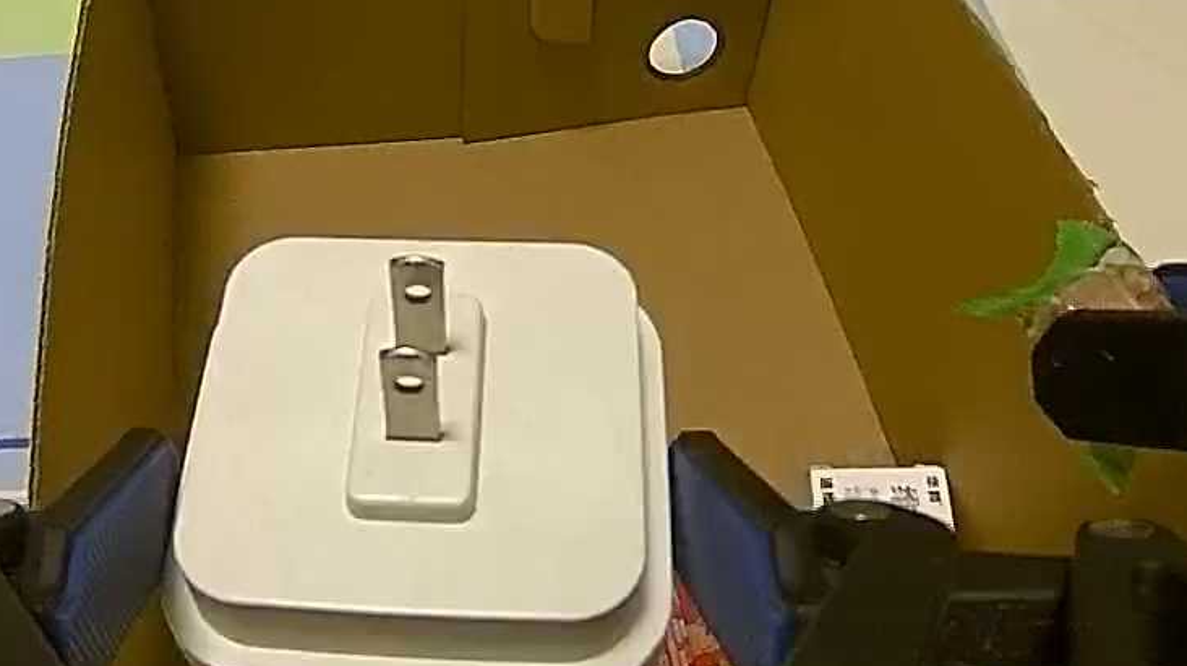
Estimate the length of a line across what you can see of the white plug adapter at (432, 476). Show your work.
Physical size ≈ 5.6 cm
Edge pixels: (183, 464), (667, 489)
Apparent size = √((667 − 183)² + (489 − 464)²) = 485 px
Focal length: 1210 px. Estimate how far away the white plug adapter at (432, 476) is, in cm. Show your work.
Depth = focal length × physical size / apparent size = 1210 × 5.6 / 485 = 14.0 cm
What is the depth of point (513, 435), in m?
0.137
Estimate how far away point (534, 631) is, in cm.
12.2
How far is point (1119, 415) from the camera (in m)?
0.148
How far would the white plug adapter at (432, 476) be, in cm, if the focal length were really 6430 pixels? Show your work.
Depth = focal length × physical size / apparent size = 6430 × 5.6 / 485 = 74.2 cm
